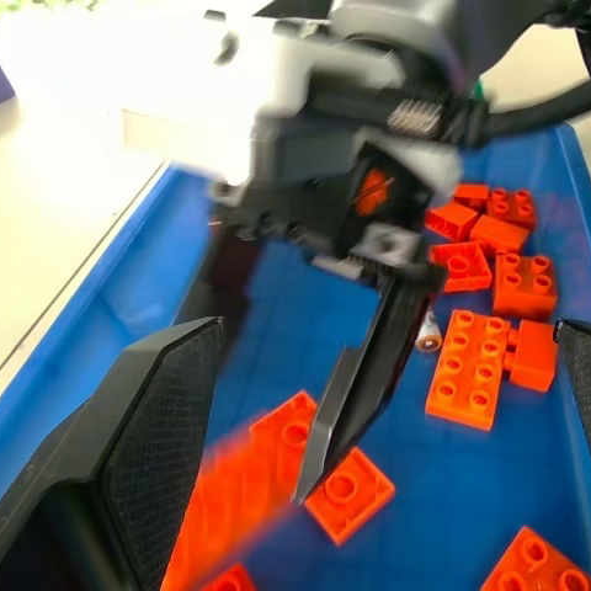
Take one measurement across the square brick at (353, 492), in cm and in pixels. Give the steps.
Actual span ≈ 3.0 cm
Edge pixels: (322, 524), (378, 468)
Apparent span = √((378 − 322)² + (524 − 468)²) = 79 px
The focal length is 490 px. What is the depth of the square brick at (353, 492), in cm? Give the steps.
Distance = focal length × actual span / apparent span = 490 × 3.0 / 79 = 18.6 cm
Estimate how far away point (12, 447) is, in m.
0.164
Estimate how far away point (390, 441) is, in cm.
21.0
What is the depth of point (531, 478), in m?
0.196
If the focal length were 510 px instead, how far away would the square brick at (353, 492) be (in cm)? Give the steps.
Distance = focal length × actual span / apparent span = 510 × 3.0 / 79 = 19.4 cm
